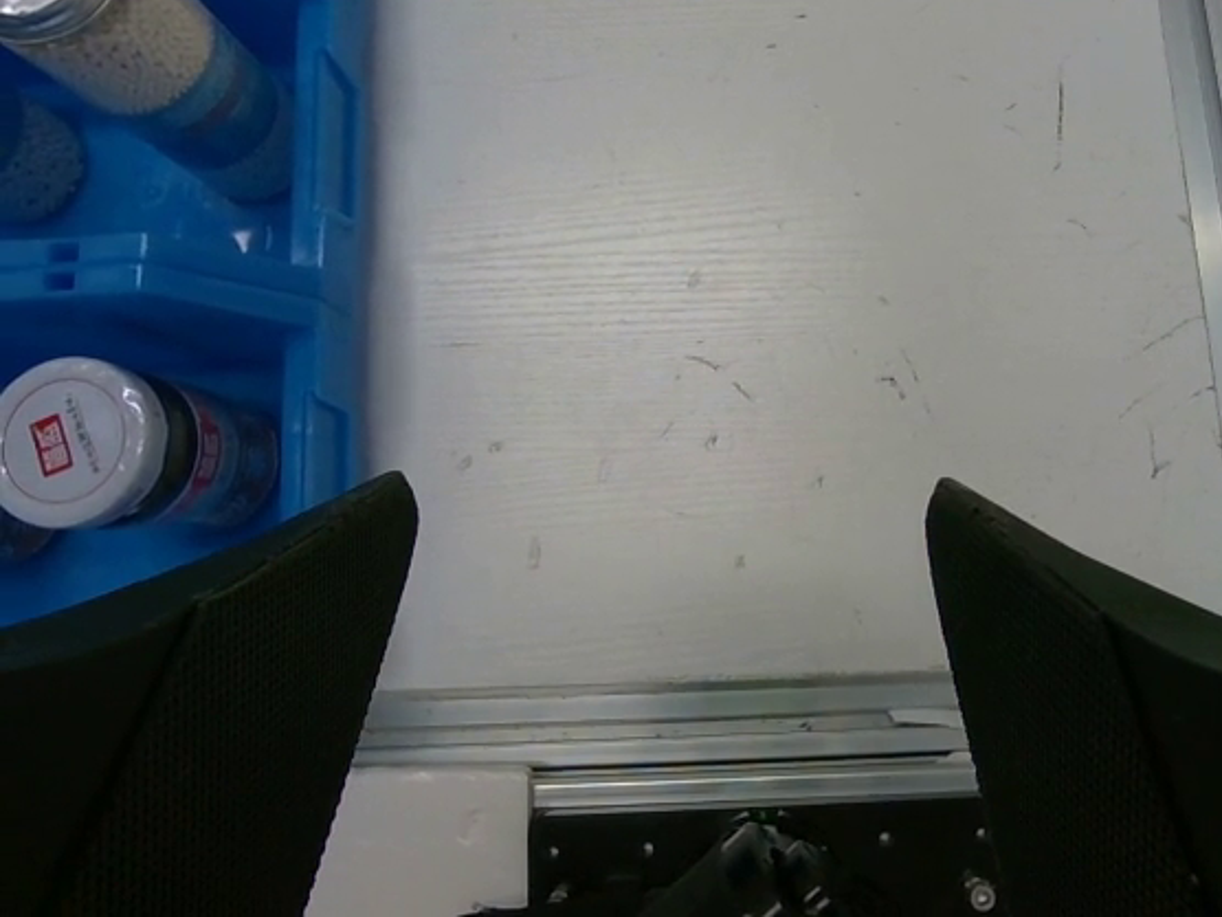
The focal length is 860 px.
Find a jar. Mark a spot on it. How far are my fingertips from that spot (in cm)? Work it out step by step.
Where the fingertips would meet: at (667, 498), depth ≈ 14.9 cm
Jar: at (104, 445), depth ≈ 30.0 cm
Ahead = object depth - fingertip depth = 30.0 - 14.9 = 15.1 cm
Right of the fingertips ≈ -20.5 cm
Down from the fingertips ≈ -0.1 cm
Total distance = √(ahead² + right² + down²) = √(15.1² + (-20.5)² + (-0.1)²) = 25.5 cm
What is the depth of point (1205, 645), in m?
0.078
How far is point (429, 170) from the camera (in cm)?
41.8
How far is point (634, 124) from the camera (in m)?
0.417
